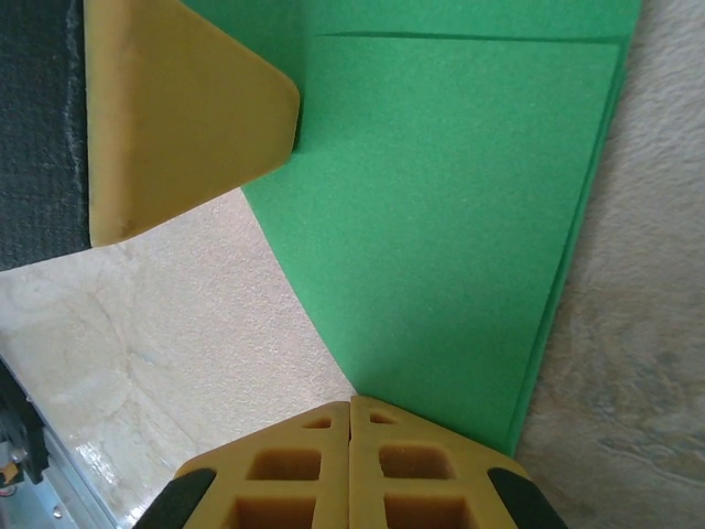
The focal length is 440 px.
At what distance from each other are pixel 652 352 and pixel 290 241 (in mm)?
65

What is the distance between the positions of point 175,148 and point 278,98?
22 millimetres

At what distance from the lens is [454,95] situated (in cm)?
6.3

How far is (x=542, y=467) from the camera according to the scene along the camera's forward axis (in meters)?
0.070

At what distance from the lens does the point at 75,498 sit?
0.959ft

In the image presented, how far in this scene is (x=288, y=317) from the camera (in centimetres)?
10.1

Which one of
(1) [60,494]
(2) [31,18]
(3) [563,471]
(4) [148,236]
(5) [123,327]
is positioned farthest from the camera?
(1) [60,494]

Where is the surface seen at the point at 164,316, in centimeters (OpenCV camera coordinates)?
(-6.0, 1.8, 14.0)

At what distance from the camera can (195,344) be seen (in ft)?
0.432

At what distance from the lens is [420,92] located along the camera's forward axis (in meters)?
0.066

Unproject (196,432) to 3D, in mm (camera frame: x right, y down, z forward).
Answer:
(-52, 58, 147)

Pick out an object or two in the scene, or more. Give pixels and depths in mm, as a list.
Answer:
- layered paper (463, 200): 66 mm

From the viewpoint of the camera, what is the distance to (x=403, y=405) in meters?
0.085

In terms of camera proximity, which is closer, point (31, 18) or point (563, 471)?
point (31, 18)

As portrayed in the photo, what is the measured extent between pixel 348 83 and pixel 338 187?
0.018 metres

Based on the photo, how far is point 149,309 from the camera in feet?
0.477

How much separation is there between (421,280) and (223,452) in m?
0.043

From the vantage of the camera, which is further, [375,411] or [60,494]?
[60,494]
